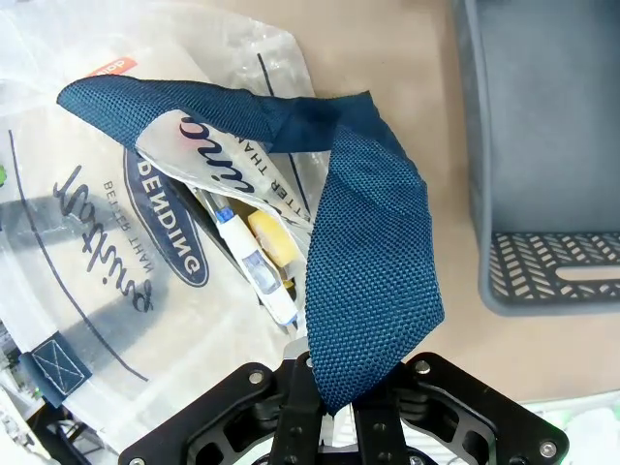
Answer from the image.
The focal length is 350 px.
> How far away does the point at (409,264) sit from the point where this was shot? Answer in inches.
Around 4 in
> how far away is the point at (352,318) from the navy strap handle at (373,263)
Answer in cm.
Around 2 cm
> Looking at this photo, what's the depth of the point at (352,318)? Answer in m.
Around 0.10 m
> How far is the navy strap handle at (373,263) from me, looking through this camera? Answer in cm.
Around 11 cm
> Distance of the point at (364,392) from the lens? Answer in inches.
Around 4 in
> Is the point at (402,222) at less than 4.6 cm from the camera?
No
